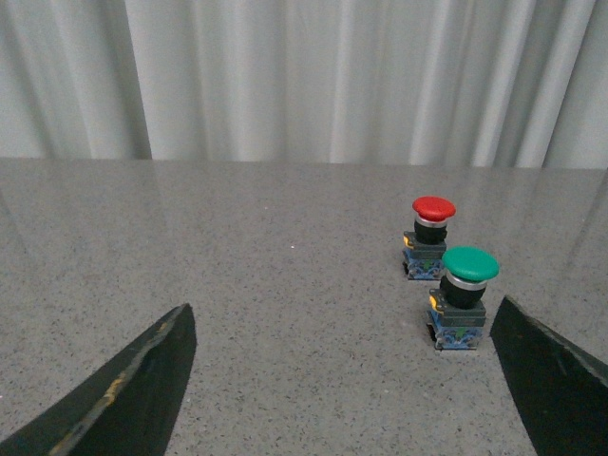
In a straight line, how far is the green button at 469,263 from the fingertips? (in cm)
19.1 centimetres.
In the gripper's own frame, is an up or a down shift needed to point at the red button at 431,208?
Down.
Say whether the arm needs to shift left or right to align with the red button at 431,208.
Right.
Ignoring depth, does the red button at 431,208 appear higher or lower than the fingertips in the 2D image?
Higher.
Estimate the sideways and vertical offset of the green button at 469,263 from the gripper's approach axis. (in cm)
10.5 centimetres right, 8.2 centimetres down.
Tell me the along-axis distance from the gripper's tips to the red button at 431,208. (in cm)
22.3 centimetres.
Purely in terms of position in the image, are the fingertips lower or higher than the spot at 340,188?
Lower.
